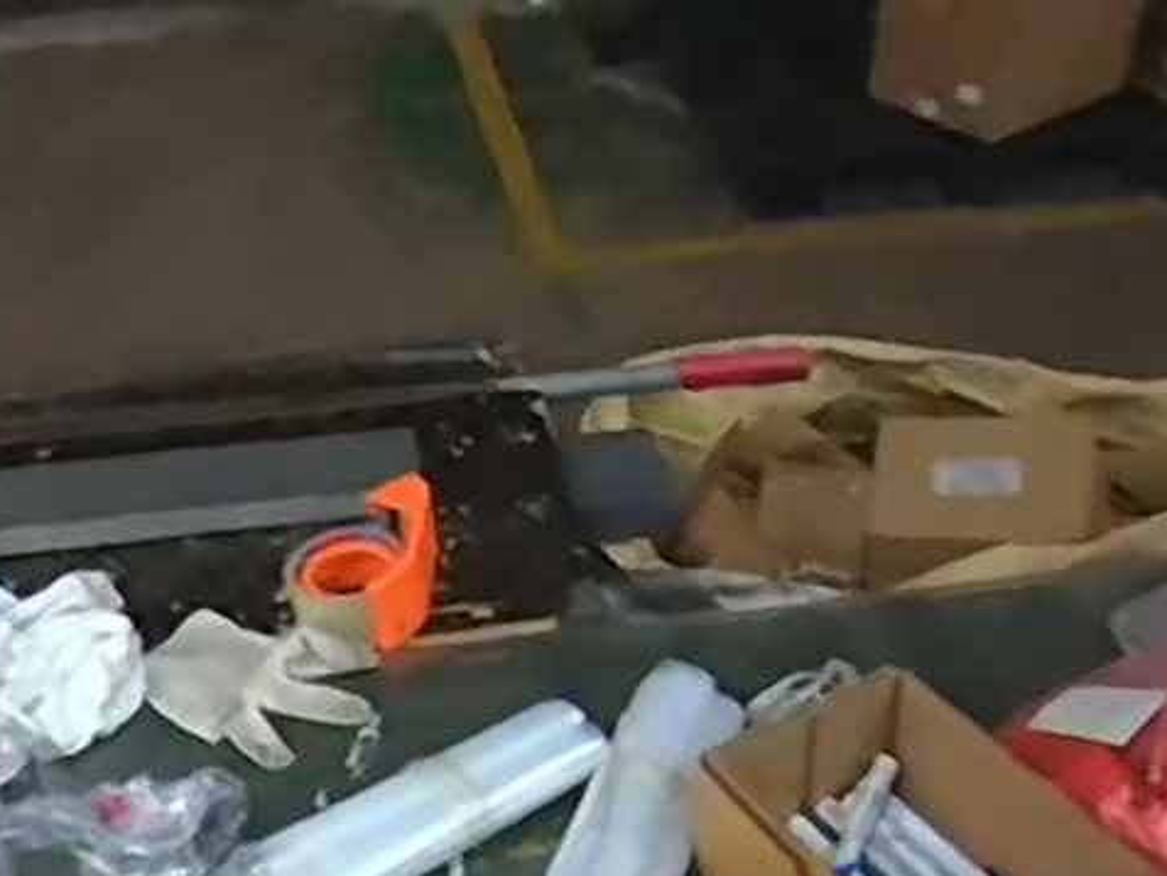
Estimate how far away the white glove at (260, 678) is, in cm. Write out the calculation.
Opposite edges: (145, 671), (378, 715)
Physical size ≈ 16.1 cm
Apparent size = √((378 - 145)² + (715 - 671)²) = 237 px
Focal length ≈ 1460 px
Depth = focal length · physical size / apparent size = 1460 · 16.1 / 237 = 99.2 cm
